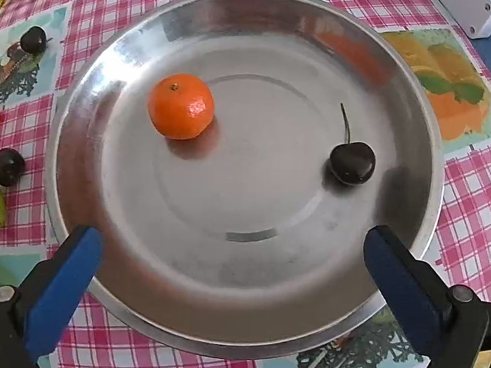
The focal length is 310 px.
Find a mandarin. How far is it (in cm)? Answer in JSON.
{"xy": [181, 114], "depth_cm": 17.5}
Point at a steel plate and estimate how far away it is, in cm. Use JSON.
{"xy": [110, 74], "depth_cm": 20.5}
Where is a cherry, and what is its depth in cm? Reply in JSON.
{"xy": [351, 164], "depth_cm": 16.5}
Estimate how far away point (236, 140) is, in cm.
19.9
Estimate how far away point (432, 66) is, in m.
0.215
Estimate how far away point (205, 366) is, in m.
0.137
